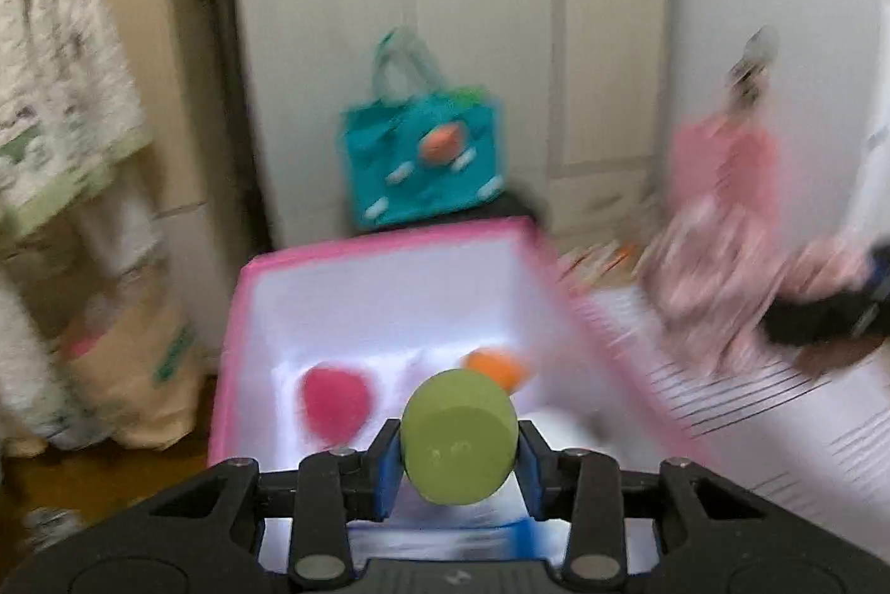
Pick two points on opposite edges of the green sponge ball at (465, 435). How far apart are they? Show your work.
Real span ≈ 3.4 cm
Opposite edges: (399, 440), (518, 432)
Apparent span = √((518 - 399)² + (440 - 432)²) = 119 px
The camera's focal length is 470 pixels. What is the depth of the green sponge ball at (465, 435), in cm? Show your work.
Depth = focal length · real span / apparent span = 470 · 3.4 / 119 = 13.4 cm
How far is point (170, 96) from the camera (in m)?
0.82
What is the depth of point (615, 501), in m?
0.08
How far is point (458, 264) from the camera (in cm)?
35.6
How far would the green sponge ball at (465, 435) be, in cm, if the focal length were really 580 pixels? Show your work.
Depth = focal length · real span / apparent span = 580 · 3.4 / 119 = 16.6 cm
